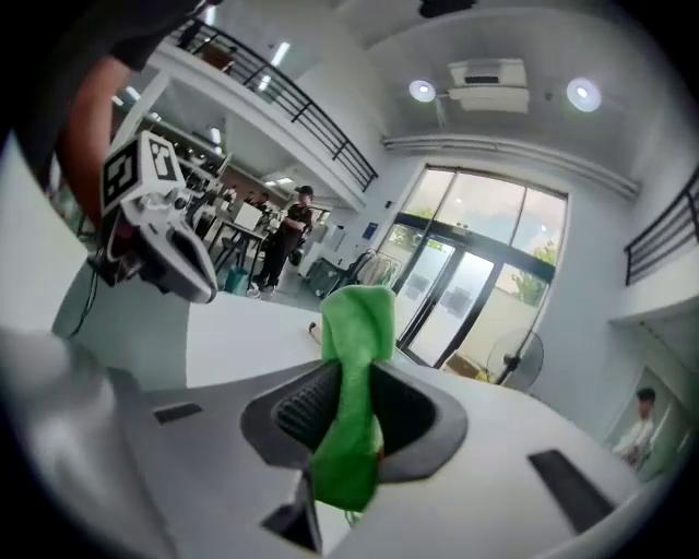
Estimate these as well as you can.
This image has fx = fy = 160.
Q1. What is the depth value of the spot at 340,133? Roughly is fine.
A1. 127 in

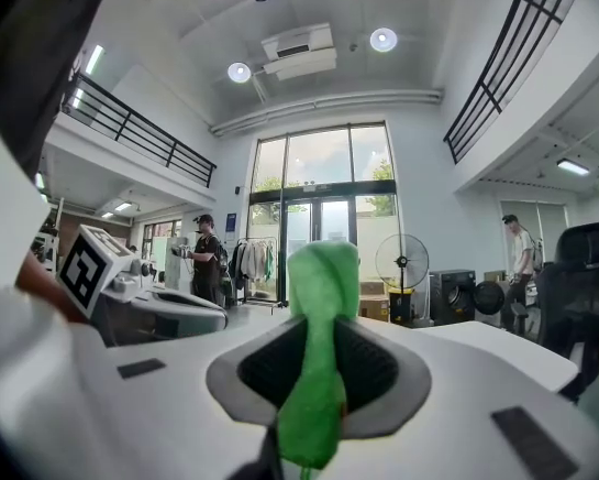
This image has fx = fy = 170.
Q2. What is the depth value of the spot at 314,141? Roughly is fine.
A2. 153 in

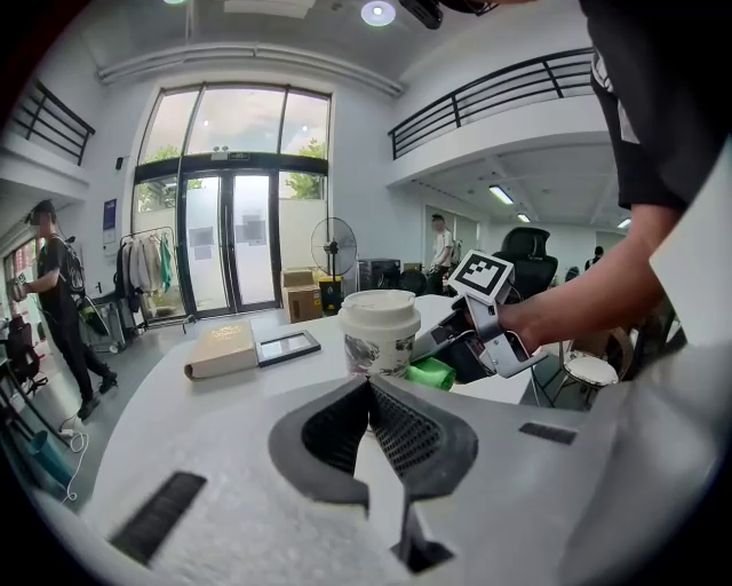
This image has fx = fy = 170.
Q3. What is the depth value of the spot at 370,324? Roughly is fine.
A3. 6 in

